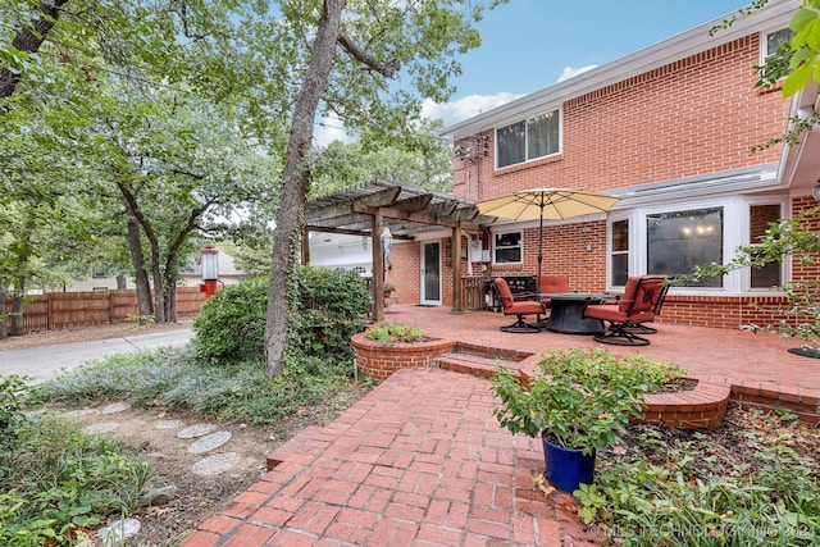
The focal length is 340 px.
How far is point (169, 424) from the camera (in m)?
4.27
